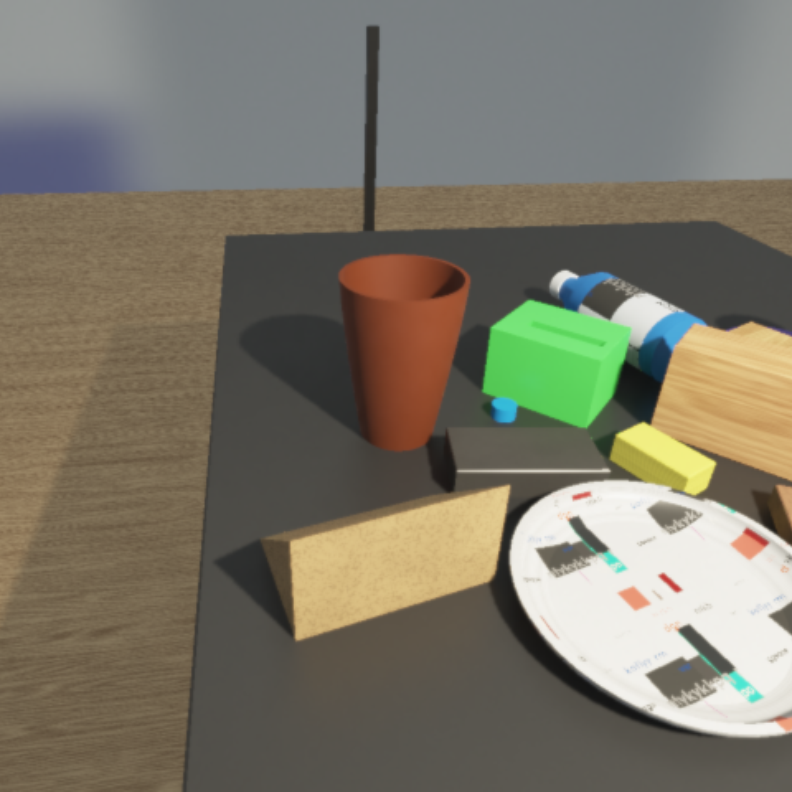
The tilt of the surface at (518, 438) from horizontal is 0°.
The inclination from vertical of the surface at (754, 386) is 0°.
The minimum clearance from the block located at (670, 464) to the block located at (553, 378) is 0.036 m.
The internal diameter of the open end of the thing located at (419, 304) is 0.081 m.
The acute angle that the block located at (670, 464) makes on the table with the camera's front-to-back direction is 37°.
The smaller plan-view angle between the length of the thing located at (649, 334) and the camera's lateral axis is 65°.
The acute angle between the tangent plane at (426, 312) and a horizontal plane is 86°.
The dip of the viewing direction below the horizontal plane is 31°.
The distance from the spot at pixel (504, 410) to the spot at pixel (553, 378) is 0.045 m.
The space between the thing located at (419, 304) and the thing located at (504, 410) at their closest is 0.049 m.
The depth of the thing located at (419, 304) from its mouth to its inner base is 0.118 m.
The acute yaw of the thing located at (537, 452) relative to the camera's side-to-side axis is 4°.
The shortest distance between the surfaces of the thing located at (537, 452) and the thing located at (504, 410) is 0.039 m.
